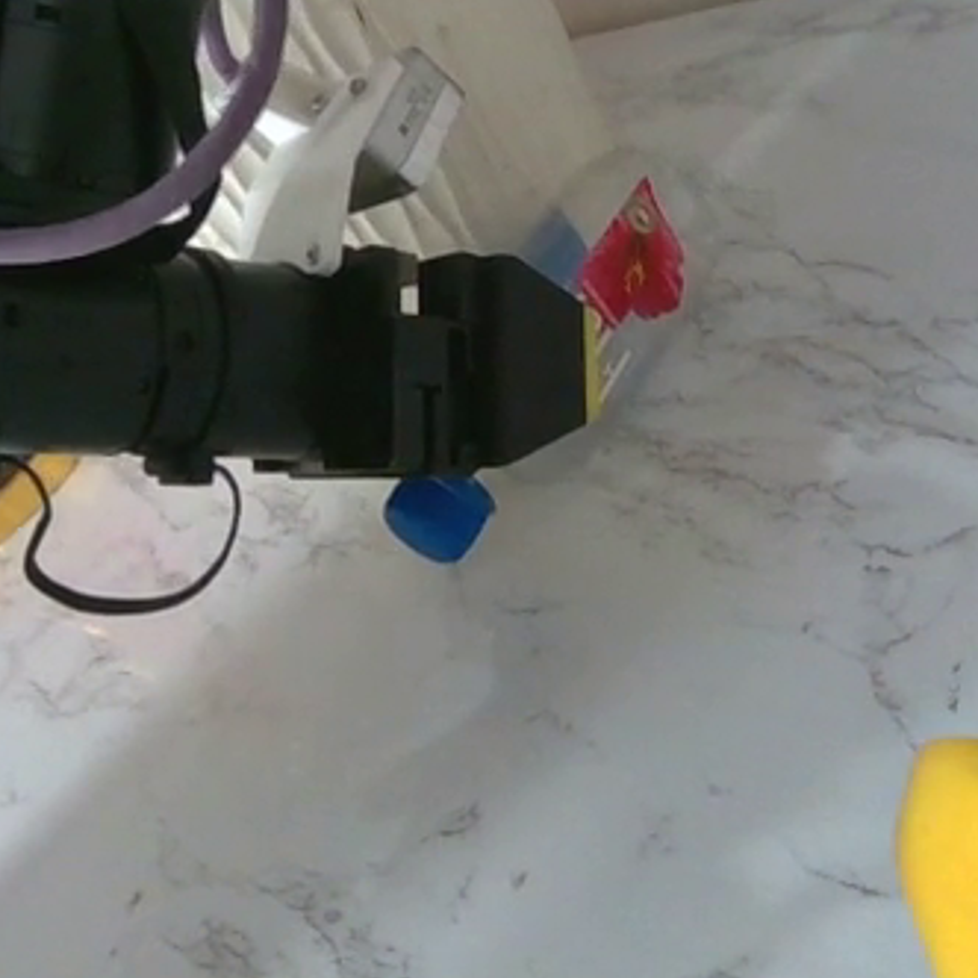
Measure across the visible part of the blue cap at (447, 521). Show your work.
Physical size ≈ 3.0 cm
Endpoints: (387, 521), (487, 521)
Size in the image = 487 - 387 = 100 px
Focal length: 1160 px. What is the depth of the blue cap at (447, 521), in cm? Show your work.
Depth = focal length × physical size / size in the image = 1160 × 3.0 / 100 = 34.8 cm
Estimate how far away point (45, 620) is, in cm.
51.5
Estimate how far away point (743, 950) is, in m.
0.259
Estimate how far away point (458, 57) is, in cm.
41.7
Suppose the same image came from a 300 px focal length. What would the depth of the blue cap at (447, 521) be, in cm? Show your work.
Depth = focal length × physical size / size in the image = 300 × 3.0 / 100 = 9.0 cm
